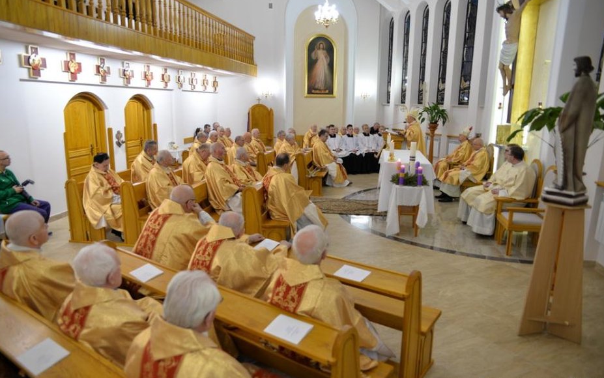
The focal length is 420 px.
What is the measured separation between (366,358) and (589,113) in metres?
2.58

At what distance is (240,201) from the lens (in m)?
6.85

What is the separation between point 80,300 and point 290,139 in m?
8.90

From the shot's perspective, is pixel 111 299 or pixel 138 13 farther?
pixel 138 13

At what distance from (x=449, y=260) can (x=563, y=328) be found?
6.41 ft

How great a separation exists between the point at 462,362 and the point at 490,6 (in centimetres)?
907

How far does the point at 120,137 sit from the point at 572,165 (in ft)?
29.1

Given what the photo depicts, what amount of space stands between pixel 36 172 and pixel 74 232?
5.45 ft

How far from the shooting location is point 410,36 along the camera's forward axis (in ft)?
46.8

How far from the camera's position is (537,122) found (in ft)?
13.1

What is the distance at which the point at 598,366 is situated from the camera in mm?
3341

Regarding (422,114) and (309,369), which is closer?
(309,369)

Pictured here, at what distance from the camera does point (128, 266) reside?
134 inches

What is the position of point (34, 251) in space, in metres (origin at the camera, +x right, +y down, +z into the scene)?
(-1.77, 0.41, 2.76)

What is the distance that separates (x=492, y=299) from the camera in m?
4.49

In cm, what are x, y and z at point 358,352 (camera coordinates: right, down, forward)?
(28, 83, 210)

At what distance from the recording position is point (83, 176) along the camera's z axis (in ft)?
28.6

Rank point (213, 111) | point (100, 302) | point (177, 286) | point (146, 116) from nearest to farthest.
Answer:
point (177, 286) < point (100, 302) < point (146, 116) < point (213, 111)

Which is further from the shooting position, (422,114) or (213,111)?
(213,111)

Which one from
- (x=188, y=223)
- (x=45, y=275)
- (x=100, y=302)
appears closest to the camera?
(x=100, y=302)

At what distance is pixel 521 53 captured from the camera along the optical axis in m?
8.11

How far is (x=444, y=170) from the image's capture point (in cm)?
989

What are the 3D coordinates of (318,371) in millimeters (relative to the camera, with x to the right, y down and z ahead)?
(99, 1064, 2425)
